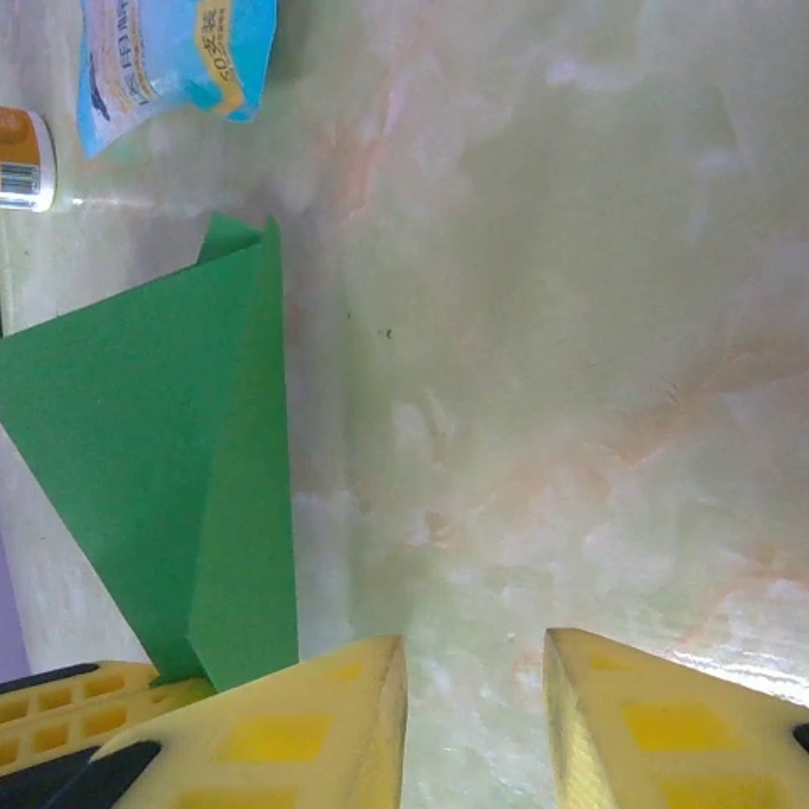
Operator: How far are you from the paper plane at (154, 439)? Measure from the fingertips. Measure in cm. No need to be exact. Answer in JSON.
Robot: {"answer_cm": 11}
